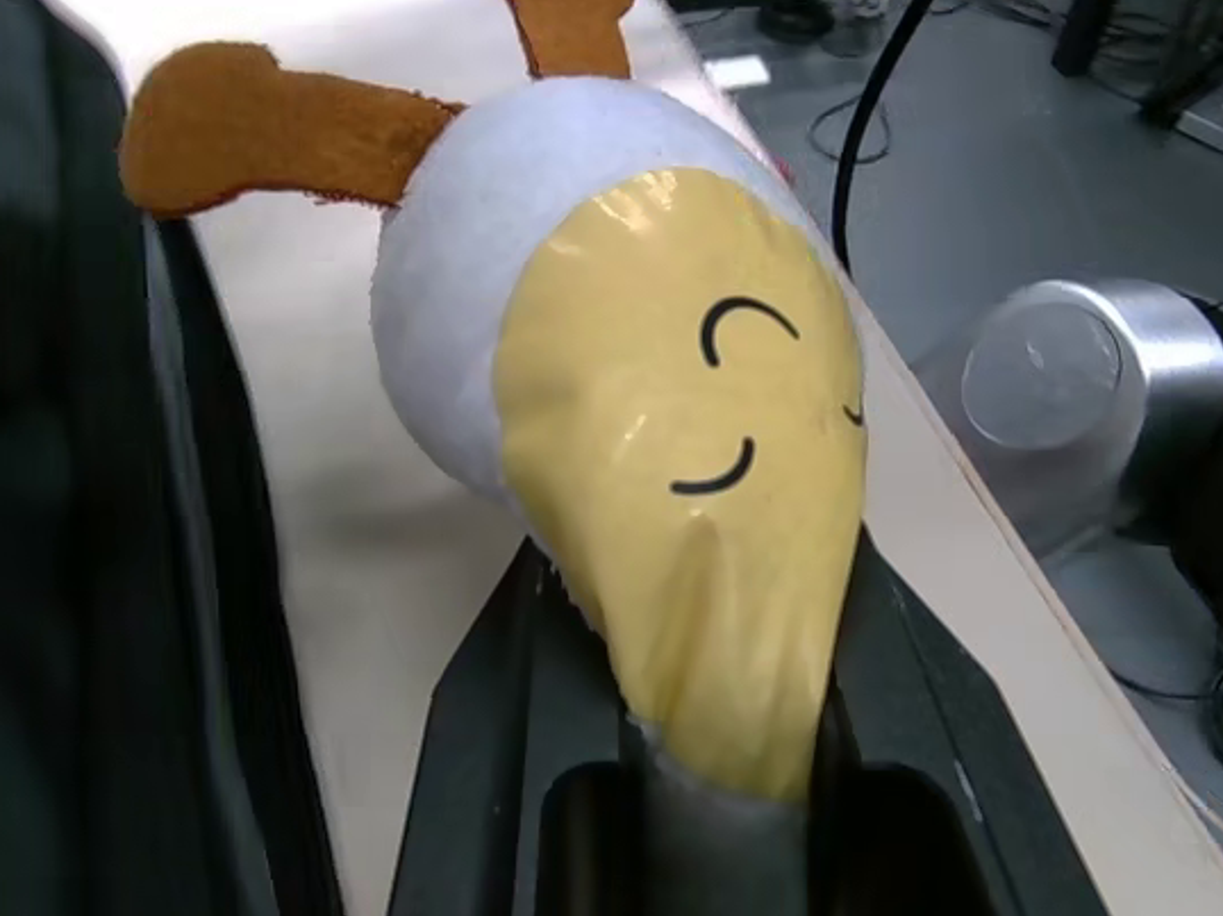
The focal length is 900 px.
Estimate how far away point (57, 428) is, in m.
0.116
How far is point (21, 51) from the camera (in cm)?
16.4
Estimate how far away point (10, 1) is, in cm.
17.6
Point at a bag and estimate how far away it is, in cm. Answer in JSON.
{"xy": [137, 639], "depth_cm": 10.7}
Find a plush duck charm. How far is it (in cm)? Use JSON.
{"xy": [637, 371], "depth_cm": 6.7}
